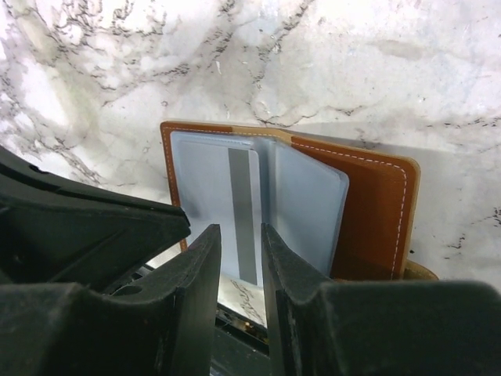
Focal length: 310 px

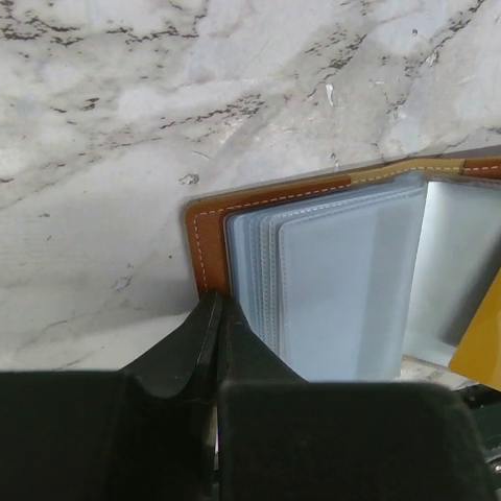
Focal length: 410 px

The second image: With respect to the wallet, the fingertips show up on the left side of the frame.
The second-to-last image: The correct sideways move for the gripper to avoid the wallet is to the left.
